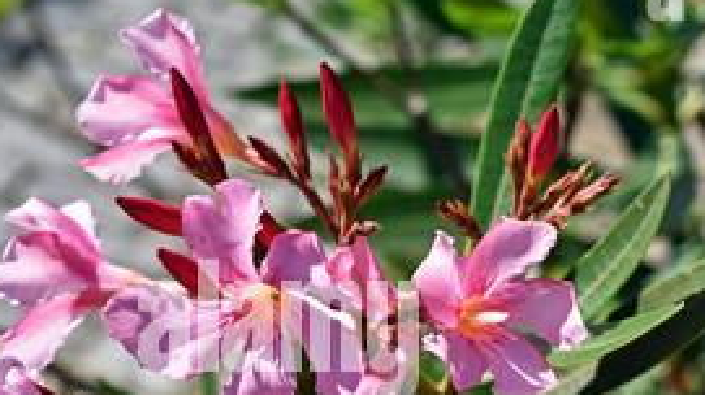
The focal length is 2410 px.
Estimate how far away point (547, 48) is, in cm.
52.5
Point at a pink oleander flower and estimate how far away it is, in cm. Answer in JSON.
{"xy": [243, 318], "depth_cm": 44.2}
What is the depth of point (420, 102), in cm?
71.2
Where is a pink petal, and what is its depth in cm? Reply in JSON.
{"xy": [167, 328], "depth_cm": 44.2}
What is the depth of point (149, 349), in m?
0.441
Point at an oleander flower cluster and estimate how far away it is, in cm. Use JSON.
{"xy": [245, 323], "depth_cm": 44.2}
